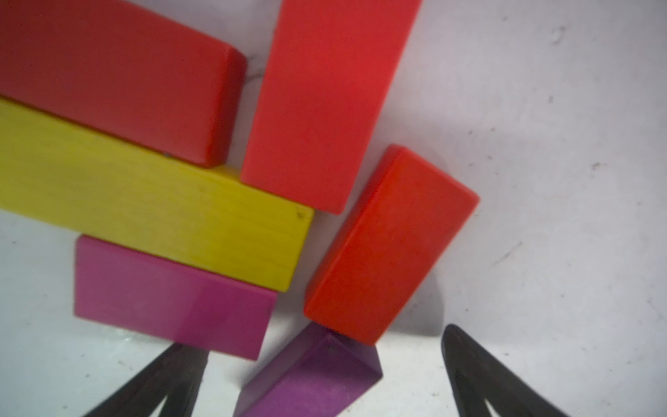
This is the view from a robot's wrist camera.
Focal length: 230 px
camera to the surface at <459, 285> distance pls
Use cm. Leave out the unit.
9.3
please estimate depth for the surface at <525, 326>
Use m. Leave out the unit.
0.100
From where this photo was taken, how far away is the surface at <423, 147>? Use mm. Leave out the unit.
76
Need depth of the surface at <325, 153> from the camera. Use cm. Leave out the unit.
6.1
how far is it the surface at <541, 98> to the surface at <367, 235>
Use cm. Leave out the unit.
6.8
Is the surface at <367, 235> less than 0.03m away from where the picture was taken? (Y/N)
N
